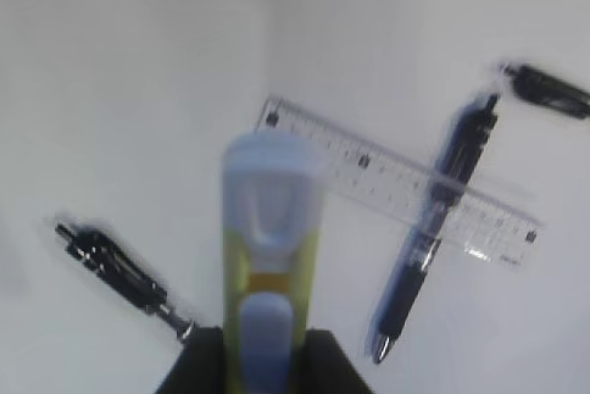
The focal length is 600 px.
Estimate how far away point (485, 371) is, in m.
0.342
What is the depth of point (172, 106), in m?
0.267
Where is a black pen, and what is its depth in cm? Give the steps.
Position in the image: (476, 123)
Opposite edges: (373, 353), (483, 107)
Size in the image = √((483 - 373)² + (353 - 107)²) = 269 px
Actual size ≈ 13.8 cm
Depth = focal length · actual size / size in the image = 600 · 13.8 / 269 = 30.8 cm
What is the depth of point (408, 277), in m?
0.307
